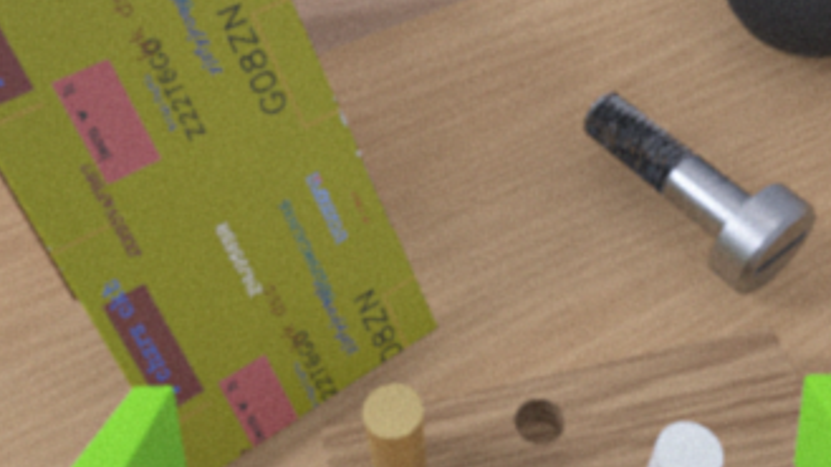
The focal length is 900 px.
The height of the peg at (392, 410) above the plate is 1.0 inches.
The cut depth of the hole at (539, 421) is 0.4 inches.
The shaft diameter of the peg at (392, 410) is 0.5 inches.
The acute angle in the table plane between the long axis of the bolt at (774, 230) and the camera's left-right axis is 54 degrees.
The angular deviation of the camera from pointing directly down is 39 degrees.
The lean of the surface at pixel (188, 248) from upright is 36 degrees.
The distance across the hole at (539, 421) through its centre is 0.5 inches.
